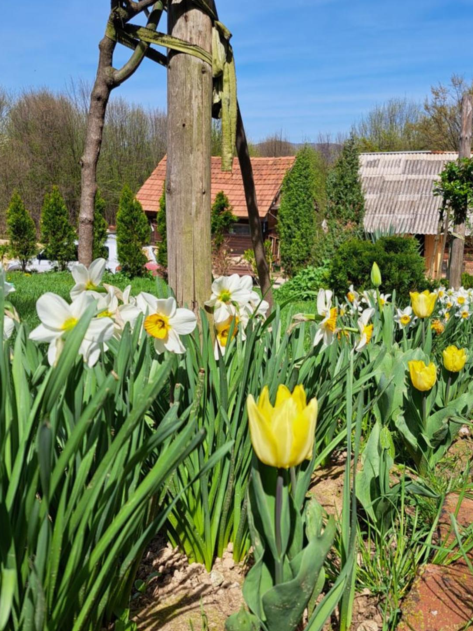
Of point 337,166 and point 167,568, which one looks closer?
point 167,568

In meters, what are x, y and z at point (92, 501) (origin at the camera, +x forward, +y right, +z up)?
(0.93, -0.22, -0.28)

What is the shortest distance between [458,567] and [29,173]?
22.8m

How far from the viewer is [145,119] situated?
25.5 meters

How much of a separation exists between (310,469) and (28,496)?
544mm

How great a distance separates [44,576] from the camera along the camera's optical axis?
92cm

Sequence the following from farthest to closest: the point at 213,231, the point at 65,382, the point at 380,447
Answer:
the point at 213,231
the point at 380,447
the point at 65,382

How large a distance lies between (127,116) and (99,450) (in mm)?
25902

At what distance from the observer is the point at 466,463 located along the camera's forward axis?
83.8 inches

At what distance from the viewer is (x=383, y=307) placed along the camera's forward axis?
277cm

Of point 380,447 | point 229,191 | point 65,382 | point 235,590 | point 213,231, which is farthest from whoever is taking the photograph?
point 229,191

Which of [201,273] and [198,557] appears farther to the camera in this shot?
[201,273]

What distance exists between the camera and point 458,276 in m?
8.86

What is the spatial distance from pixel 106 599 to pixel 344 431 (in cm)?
107

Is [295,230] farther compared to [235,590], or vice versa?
[295,230]

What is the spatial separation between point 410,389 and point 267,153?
114 ft

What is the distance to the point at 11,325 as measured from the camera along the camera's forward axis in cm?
117

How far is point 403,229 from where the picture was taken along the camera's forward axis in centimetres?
1716

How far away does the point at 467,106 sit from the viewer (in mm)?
9674

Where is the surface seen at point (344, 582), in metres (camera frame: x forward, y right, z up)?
(1.07, 0.19, -0.47)

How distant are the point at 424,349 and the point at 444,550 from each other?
1212 millimetres

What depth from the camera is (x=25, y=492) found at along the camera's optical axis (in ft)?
3.03

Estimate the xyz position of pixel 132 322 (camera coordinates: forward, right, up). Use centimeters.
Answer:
(133, -22, -1)
